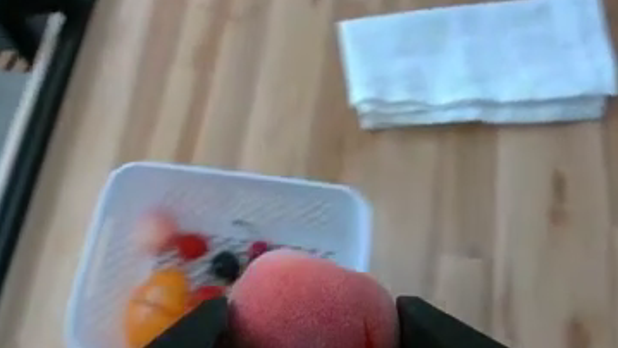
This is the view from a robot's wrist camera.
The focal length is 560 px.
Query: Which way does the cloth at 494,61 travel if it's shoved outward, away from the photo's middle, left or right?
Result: right
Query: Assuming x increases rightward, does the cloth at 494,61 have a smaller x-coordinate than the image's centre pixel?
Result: no
